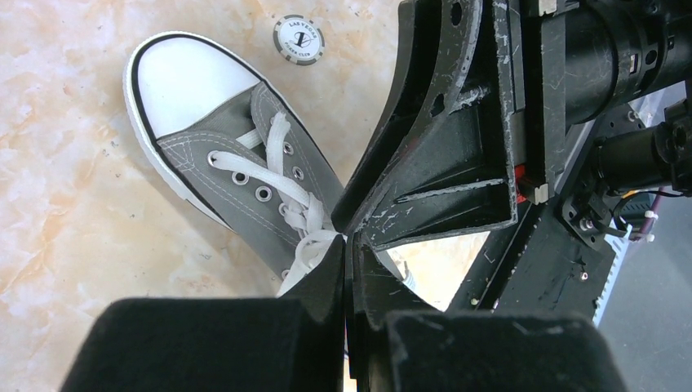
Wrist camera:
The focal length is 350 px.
Question: If you kept only the pixel columns with index below width / 2, would the shoe still be visible?
Answer: Yes

Question: Is the shoe lost if only the left half of the frame is kept?
Answer: No

